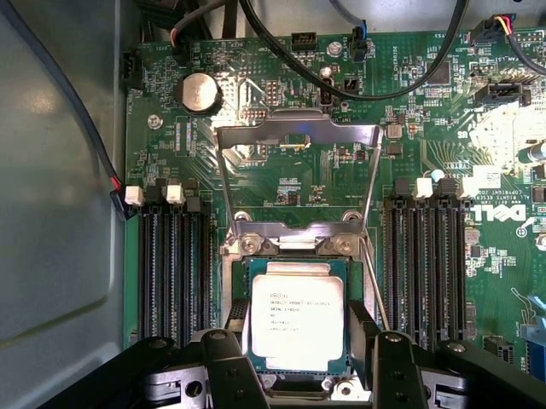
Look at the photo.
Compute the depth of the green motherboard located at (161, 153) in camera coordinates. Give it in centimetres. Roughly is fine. 18 centimeters
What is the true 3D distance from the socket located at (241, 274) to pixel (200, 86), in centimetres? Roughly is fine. 10 centimeters
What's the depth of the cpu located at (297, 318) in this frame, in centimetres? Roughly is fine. 15 centimeters
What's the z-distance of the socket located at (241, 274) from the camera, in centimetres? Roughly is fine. 17 centimeters
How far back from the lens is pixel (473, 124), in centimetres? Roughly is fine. 17 centimeters
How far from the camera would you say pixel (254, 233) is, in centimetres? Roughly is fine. 17 centimeters
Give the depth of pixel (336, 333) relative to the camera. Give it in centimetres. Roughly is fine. 15 centimeters
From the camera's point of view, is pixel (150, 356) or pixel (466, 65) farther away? pixel (466, 65)
